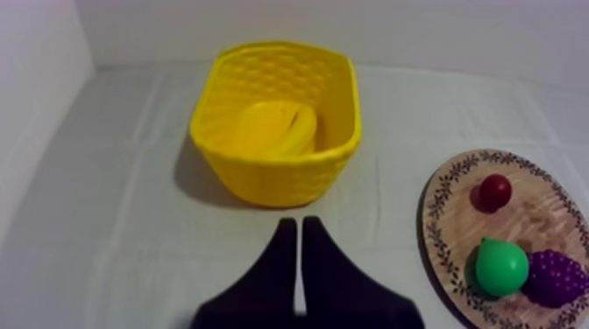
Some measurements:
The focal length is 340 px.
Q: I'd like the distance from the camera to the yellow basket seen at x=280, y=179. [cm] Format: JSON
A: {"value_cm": 37.5}
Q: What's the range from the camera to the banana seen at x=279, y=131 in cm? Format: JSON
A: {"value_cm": 51.0}
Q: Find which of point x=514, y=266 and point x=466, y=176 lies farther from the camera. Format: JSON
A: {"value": "point x=466, y=176"}
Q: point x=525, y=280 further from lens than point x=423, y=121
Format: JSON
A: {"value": false}
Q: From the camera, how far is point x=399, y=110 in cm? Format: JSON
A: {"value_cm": 57.8}
